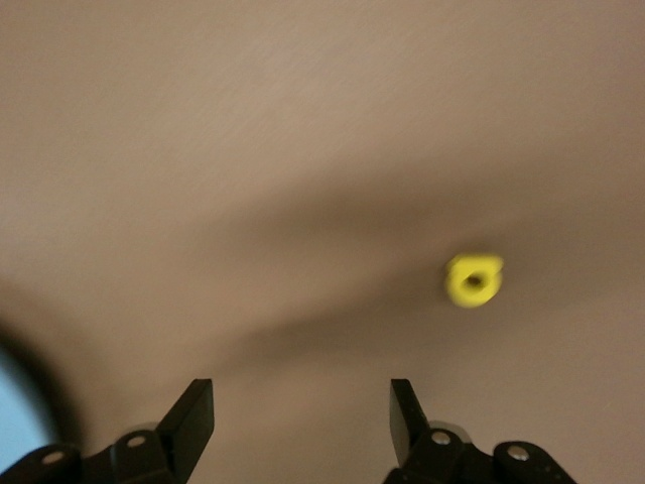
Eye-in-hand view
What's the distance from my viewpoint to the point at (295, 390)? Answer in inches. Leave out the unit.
9.1
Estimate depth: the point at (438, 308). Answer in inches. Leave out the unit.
8.5
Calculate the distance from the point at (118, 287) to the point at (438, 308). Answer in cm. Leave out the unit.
17.9
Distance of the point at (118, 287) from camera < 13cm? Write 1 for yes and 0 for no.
0
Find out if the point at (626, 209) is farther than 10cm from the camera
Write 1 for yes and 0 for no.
1
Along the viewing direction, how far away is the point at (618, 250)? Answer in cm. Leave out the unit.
20.5
